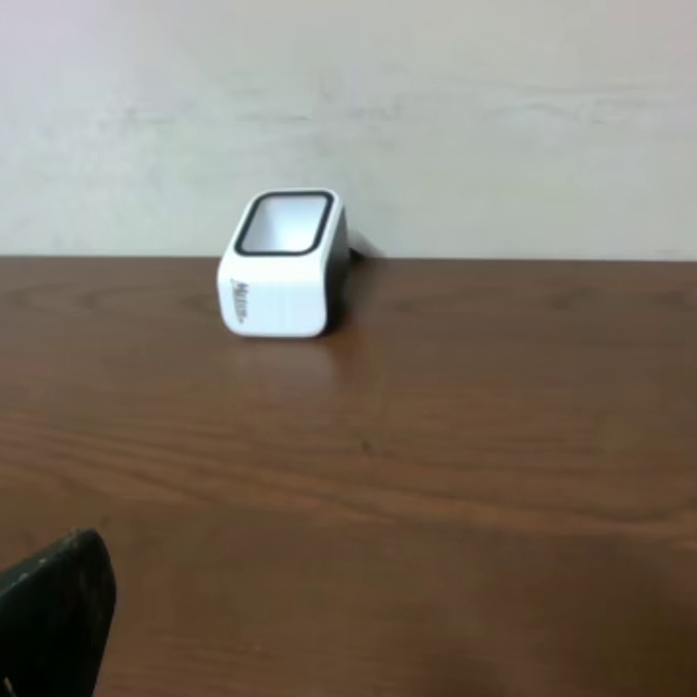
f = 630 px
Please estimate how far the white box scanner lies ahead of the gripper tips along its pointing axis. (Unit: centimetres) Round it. 39 cm
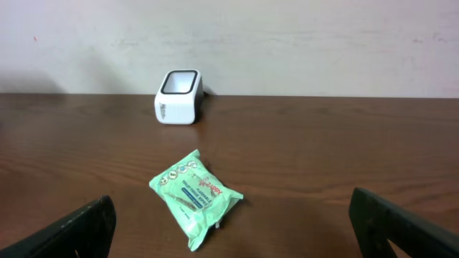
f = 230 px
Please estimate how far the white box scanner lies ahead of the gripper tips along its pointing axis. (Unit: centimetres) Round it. 40 cm
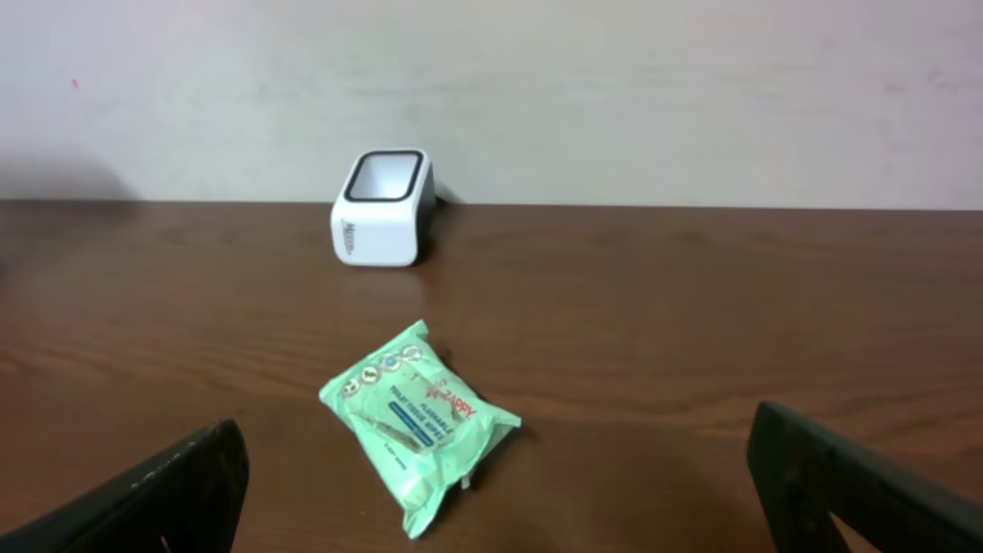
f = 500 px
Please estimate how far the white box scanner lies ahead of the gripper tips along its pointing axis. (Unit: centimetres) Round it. 40 cm
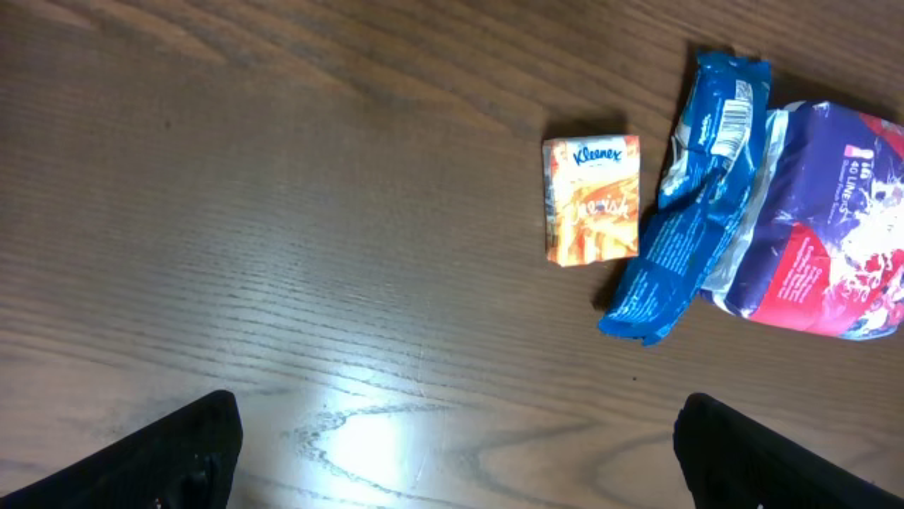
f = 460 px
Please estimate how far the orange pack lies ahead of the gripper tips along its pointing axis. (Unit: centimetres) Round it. 18 cm
